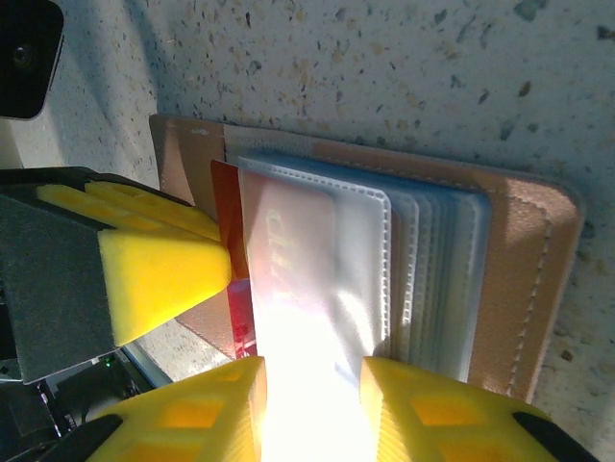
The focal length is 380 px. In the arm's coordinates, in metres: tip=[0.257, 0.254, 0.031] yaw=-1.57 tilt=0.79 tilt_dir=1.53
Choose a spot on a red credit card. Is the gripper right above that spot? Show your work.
Red credit card: pixel (230, 241)
Where the gripper would land: (336, 357)
Gap right in the picture ≈ -0.049 m
Gap up in the picture ≈ 0.017 m
Picture right, in the arm's axes = (cos(yaw), sin(yaw)) = (cos(-1.57), sin(-1.57)) = (0.001, -1.000)
Picture up, in the arm's axes = (-sin(yaw), cos(yaw)) = (1.000, 0.001)
Move = gap right · picture right + gap up · picture up = -0.049 · (0.001, -1.000) + 0.017 · (1.000, 0.001) = (0.017, 0.049) m
Target = tip + move = (0.257, 0.254) + (0.017, 0.049) = (0.274, 0.303) m
Length of the move = √(0.017² + 0.049²) = 0.052 m
Lined up (within 0.02 m)? 0.052 ≥ 0.02, so no
